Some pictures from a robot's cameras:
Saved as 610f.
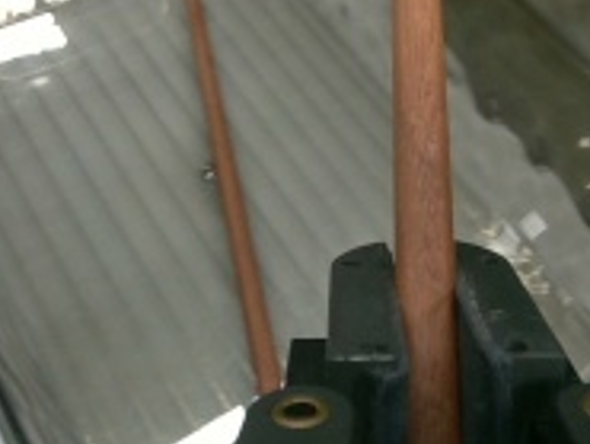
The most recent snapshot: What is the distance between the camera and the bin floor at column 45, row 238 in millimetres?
approximately 224 mm
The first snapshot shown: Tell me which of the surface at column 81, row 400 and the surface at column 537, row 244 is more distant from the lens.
the surface at column 537, row 244
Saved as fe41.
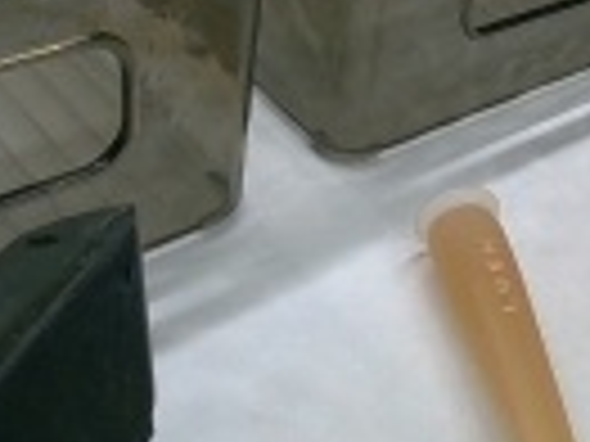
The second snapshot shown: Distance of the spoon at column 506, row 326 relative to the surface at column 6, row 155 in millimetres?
approximately 102 mm
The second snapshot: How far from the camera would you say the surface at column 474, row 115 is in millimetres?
approximately 278 mm
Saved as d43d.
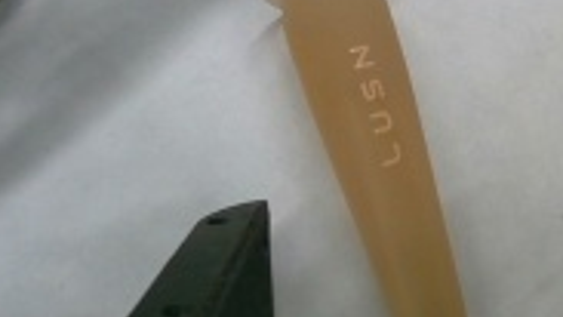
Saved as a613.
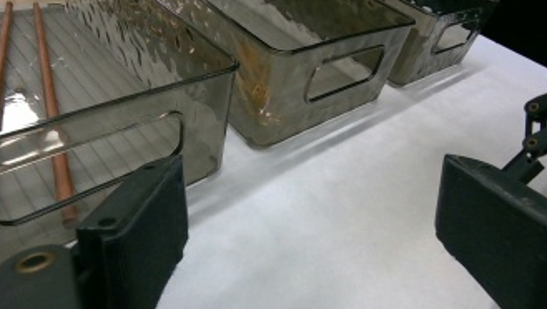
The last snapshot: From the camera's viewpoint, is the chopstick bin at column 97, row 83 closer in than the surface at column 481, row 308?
no
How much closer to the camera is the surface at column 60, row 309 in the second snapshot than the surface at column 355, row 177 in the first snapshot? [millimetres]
158 mm
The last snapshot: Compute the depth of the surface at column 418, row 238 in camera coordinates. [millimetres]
approximately 221 mm
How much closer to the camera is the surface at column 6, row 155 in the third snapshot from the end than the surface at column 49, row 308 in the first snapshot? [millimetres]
28 mm
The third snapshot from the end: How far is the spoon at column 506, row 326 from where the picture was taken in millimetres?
approximately 201 mm
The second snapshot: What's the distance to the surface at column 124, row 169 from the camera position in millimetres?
approximately 203 mm
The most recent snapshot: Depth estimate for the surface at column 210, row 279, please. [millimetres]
approximately 178 mm
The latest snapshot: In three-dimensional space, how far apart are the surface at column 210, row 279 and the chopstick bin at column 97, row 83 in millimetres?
approximately 176 mm
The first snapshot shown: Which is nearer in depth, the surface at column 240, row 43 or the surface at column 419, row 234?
the surface at column 419, row 234
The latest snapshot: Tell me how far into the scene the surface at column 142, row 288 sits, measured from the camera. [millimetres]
approximately 71 mm
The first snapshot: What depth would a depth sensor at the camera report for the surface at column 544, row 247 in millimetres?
approximately 227 mm
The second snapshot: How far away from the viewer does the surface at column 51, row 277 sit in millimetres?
approximately 84 mm
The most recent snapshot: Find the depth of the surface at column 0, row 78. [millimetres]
approximately 246 mm
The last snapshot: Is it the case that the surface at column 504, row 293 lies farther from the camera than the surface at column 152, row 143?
no
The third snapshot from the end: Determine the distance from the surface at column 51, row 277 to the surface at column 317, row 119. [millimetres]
approximately 175 mm
